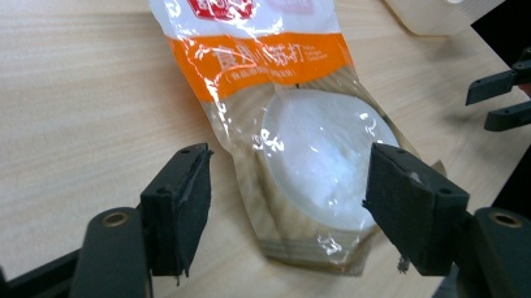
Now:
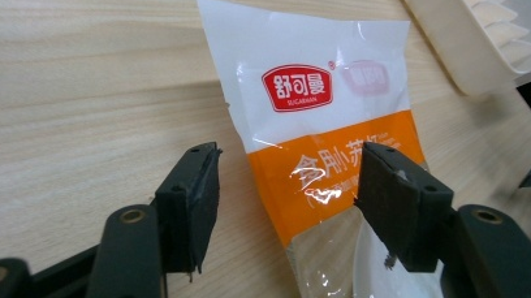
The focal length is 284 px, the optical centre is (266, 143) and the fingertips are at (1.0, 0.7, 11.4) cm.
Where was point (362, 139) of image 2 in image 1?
[284, 46]
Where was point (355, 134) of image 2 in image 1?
[277, 41]
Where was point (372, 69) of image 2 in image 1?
out of view
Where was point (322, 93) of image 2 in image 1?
[242, 8]
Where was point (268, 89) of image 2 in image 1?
[189, 0]
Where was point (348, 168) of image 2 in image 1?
[268, 64]
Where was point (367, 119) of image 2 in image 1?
[290, 31]
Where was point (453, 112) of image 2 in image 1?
[402, 48]
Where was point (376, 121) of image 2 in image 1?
[301, 36]
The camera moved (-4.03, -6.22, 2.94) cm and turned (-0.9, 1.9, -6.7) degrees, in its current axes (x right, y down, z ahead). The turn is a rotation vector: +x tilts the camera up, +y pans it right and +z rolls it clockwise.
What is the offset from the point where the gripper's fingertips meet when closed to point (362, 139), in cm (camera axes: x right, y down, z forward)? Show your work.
Same point in image 1: (284, 46)
Lens distortion: small
Without the rotation = (284, 46) rotated by (0.9, -1.9, 6.7) degrees = (286, 43)
Parallax in y = 43 - 139 = -96 px
Pixels from centre = 43 - 143 = -100 px
Depth = (focal length · move down - pixels from centre · move ahead) / parallax = (284 · (-6.22) - (-100) · 2.94) / (-96) = (-1766.48 - (-294)) / (-96) = -1472.48 / (-96) = 15.3 cm
Right of the camera = (x - centre x) · depth / focal length = (362 - 266) · 15.3 / 284 = 5.2 cm
Down from the camera = (y - centre y) · depth / focal length = (139 - 143) · 15.3 / 284 = -0.2 cm
From the fingertips = (right, down, depth) - fingertips = (5.2, -0.2, 15.3) - (1.0, 0.7, 11.4) = (4.2, -0.9, 3.9) cm
Between the fingers? no
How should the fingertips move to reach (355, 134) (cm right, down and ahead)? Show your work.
Same point in image 1: (277, 41)
Lens distortion: small
Without the rotation = (277, 41) rotated by (0.9, -1.9, 6.7) degrees = (280, 38)
Parallax in y = 38 - 134 = -96 px
Pixels from centre = 38 - 143 = -105 px
Depth = (focal length · move down - pixels from centre · move ahead) / parallax = (284 · (-6.22) - (-105) · 2.94) / (-96) = (-1766.48 - (-308.7)) / (-96) = -1457.78 / (-96) = 15.2 cm
Right of the camera = (x - centre x) · depth / focal length = (355 - 266) · 15.2 / 284 = 4.8 cm
Down from the camera = (y - centre y) · depth / focal length = (134 - 143) · 15.2 / 284 = -0.5 cm
From the fingertips = (right, down, depth) - fingertips = (4.8, -0.5, 15.2) - (1.0, 0.7, 11.4) = (3.8, -1.2, 3.8) cm
Between the fingers? no
